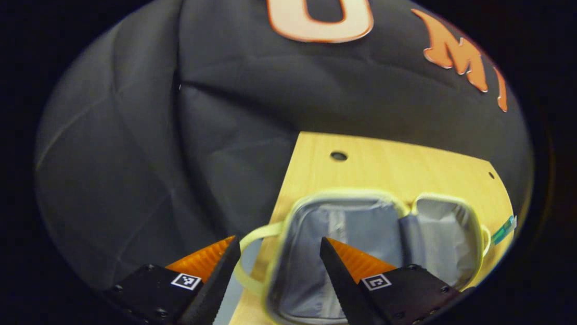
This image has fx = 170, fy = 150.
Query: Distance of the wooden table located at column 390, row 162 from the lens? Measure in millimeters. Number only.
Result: 421
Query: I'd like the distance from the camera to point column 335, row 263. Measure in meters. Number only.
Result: 0.092
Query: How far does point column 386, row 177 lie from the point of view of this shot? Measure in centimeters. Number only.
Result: 36.7
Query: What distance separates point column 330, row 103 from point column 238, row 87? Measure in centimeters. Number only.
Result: 29.6
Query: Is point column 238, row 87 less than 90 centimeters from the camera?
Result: Yes
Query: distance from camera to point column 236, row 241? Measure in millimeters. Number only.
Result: 124
